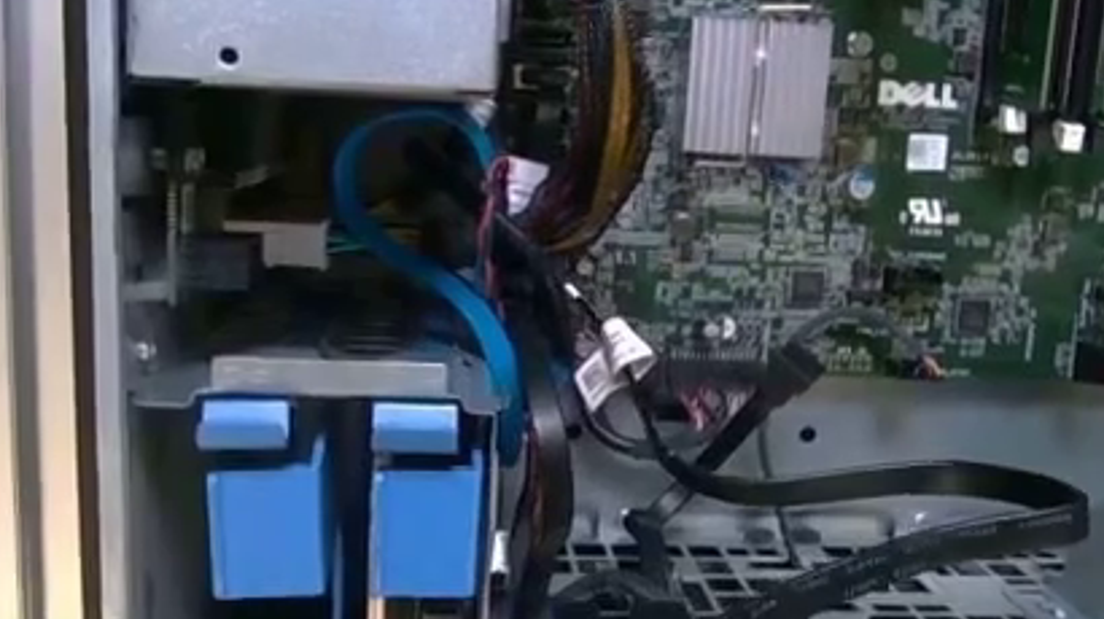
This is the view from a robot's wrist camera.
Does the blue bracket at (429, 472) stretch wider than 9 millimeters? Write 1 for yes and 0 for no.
1

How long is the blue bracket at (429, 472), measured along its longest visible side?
About 40 millimeters.

